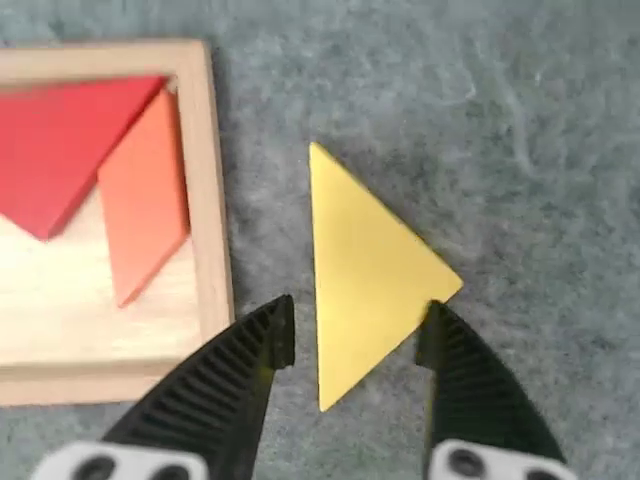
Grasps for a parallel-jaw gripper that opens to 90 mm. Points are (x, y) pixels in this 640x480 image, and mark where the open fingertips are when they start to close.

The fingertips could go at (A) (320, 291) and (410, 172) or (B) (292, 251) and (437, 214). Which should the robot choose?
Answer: B

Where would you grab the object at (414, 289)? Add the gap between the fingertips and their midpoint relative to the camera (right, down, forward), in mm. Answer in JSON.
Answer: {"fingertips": [[283, 283], [489, 277]], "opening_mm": 72, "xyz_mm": [20, 14, 158]}

